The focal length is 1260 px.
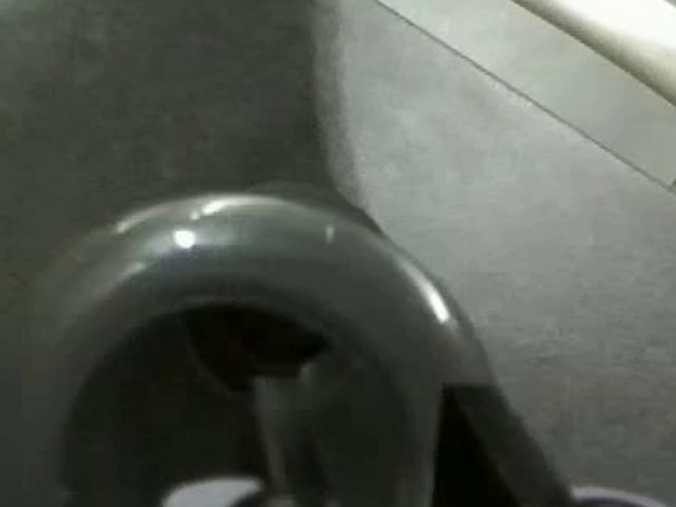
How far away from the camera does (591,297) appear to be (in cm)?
33.5

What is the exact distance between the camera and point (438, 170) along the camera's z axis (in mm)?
325

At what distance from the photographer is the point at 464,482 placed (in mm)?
162

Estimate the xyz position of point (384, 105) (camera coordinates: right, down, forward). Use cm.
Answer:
(1.1, -3.7, 32.1)

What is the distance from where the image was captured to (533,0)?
0.418 m

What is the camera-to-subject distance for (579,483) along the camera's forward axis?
34.1 cm

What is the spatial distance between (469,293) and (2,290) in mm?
120

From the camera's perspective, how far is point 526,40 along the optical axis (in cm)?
116.0

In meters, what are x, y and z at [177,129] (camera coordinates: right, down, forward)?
(-0.040, -0.031, 0.313)

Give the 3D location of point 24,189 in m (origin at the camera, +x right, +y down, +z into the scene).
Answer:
(-0.078, -0.016, 0.309)

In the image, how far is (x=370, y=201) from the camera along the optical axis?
1.061 feet

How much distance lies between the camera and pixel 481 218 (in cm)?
32.8

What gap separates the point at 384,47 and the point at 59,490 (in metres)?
0.159

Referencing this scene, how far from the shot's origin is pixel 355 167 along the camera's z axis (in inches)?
12.65
